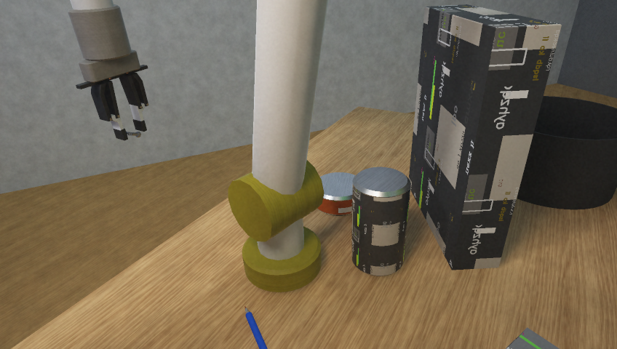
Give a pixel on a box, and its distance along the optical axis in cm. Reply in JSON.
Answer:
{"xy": [476, 124], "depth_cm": 38.0}

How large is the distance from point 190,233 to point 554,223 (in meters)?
0.53

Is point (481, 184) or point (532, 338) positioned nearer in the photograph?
point (532, 338)

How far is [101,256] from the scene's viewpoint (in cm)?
181.8

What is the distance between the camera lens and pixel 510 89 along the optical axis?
359 mm

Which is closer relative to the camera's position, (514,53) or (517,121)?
(514,53)

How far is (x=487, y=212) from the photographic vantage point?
0.43 m

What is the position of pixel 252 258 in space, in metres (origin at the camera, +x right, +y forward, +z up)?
(-0.067, 0.453, -0.101)

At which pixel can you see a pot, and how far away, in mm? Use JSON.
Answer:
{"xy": [571, 160], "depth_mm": 532}

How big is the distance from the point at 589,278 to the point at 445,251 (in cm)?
16.3

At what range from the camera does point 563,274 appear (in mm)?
454

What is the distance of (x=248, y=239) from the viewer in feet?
1.59

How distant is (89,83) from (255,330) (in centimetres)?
47.7

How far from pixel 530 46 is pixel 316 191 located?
251 millimetres

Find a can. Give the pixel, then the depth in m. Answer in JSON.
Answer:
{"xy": [379, 219], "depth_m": 0.420}

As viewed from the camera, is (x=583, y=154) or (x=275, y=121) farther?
(x=583, y=154)

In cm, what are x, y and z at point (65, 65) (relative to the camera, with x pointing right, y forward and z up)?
(-143.9, 223.7, 64.9)

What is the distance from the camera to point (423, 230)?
54.2cm

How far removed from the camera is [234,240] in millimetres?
541

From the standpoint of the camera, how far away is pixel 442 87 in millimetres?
468
